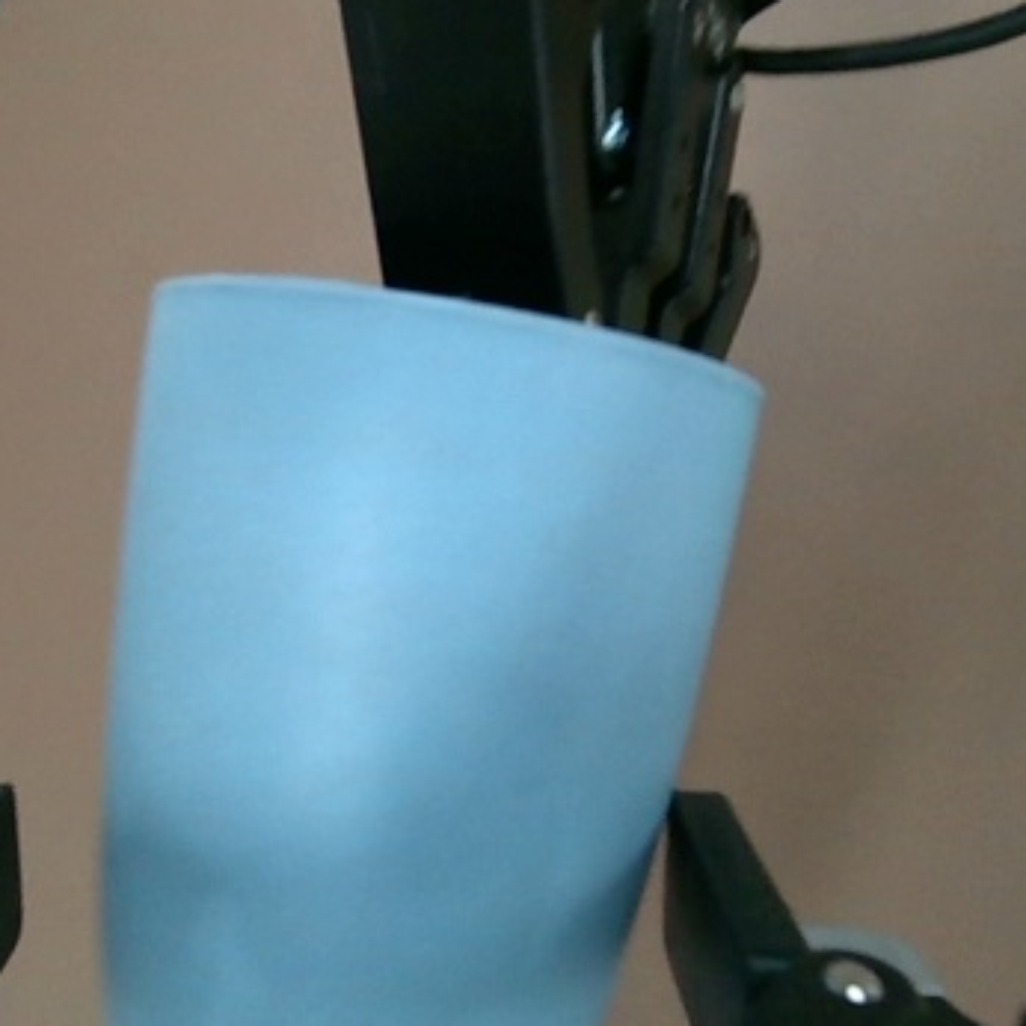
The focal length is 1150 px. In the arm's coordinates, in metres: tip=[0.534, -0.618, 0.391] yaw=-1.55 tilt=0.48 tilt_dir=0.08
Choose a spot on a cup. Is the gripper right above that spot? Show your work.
Cup: at (401, 716)
Going straight down, the gripper lands at: (337, 862)
Gap right in the image ≈ 0.012 m
Gap up in the image ≈ 0.013 m
Image right, in the arm's axes = (cos(yaw), sin(yaw)) = (cos(-1.55), sin(-1.55)) = (0.021, -1.000)
Image up, in the arm's axes = (-sin(yaw), cos(yaw)) = (1.000, 0.021)
Move = gap right × image right + gap up × image up = 0.012 × (0.021, -1.000) + 0.013 × (1.000, 0.021) = (0.013, -0.012) m
New position = tip + move = (0.534, -0.618) + (0.013, -0.012) = (0.547, -0.630) m
Length of the move = √(0.013² + (-0.012)²) = 0.018 m
Lined up (within 0.02 m)? 0.018 < 0.02, so yes
